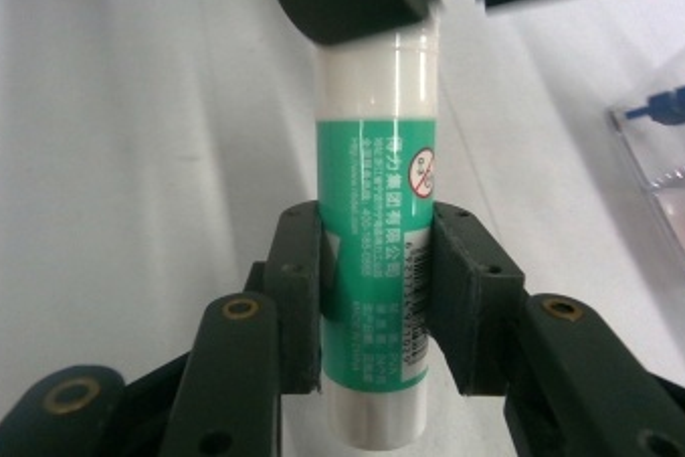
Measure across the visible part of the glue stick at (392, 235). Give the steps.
True size ≈ 1.9 cm
Opposite edges: (326, 235), (429, 235)
Size in the image = 429 - 326 = 103 px
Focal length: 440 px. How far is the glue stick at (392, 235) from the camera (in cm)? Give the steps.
Distance = focal length × true size / size in the image = 440 × 1.9 / 103 = 8.1 cm
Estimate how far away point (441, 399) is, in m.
0.130
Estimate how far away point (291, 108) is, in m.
0.159
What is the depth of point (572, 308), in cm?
6.8
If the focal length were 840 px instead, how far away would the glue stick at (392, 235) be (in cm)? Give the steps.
Distance = focal length × true size / size in the image = 840 × 1.9 / 103 = 15.5 cm
